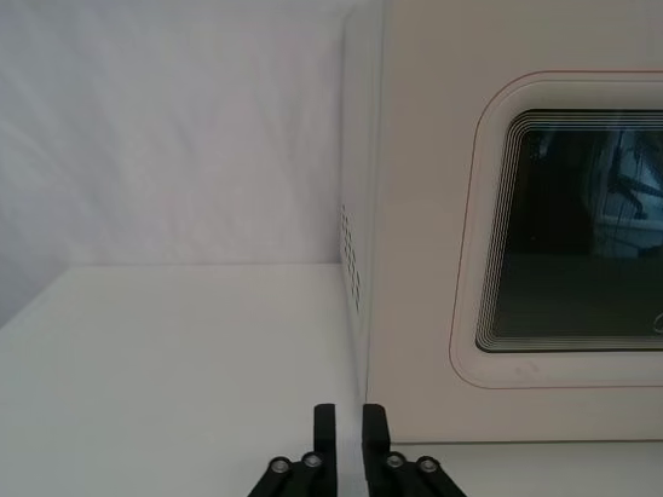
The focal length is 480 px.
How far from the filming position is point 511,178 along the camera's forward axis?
21.6cm

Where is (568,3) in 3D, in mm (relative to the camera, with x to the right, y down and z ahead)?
(91, -95, 185)

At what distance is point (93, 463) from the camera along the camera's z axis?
279 millimetres

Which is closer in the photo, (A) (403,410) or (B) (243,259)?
(A) (403,410)

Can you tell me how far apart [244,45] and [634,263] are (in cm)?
37.0

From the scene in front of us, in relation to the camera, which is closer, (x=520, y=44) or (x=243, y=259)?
(x=520, y=44)

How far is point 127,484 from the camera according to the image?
0.267 meters

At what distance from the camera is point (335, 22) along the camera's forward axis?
447 millimetres

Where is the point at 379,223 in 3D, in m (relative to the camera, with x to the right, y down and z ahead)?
(0.022, -0.012, 0.221)

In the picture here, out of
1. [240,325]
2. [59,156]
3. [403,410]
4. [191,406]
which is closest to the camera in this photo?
[403,410]

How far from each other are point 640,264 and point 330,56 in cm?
32.9

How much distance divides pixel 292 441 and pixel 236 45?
0.352 metres

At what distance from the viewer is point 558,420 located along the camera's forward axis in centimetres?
27.0

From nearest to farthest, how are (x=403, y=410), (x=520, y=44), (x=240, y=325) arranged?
(x=520, y=44)
(x=403, y=410)
(x=240, y=325)

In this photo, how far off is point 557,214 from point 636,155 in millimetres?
42

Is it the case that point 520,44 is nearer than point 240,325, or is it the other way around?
point 520,44

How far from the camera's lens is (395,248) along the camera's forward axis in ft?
0.739

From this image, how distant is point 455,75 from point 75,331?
0.365m

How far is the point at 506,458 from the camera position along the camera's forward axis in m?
0.276

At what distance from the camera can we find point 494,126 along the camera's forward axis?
20.4cm

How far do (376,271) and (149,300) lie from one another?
0.982 ft

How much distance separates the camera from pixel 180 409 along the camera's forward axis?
1.059 feet

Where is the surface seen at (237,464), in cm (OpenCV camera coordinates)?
(-5.6, 13.0, 28.3)
